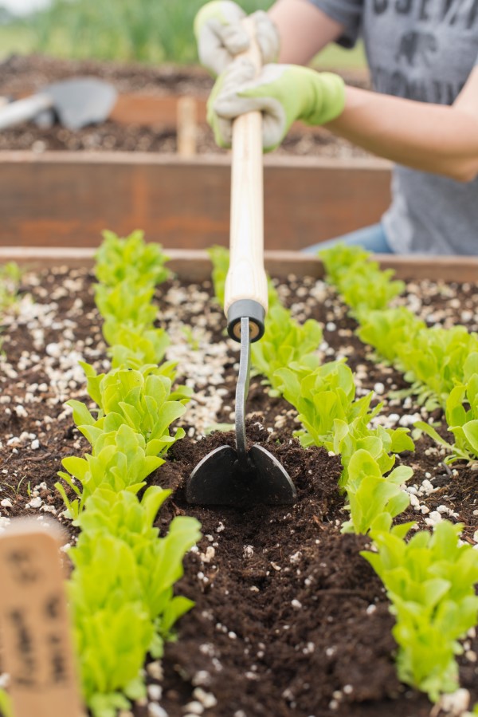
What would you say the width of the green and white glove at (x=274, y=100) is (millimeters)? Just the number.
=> 112
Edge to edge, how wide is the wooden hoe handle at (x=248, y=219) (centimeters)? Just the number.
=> 3.5
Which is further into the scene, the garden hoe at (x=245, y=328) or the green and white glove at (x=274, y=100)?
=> green and white glove
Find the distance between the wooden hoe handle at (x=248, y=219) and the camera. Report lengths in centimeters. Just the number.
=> 126.8
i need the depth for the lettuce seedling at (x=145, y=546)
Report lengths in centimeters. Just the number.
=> 95.6
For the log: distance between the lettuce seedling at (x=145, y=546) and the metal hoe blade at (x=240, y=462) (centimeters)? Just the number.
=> 20.7
